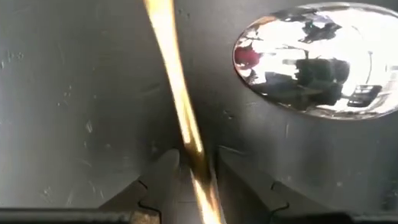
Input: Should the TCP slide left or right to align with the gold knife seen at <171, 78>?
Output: Left.
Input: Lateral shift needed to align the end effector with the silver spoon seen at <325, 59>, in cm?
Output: Right by 4.3 cm.
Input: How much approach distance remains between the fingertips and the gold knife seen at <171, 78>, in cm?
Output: Around 0.7 cm.
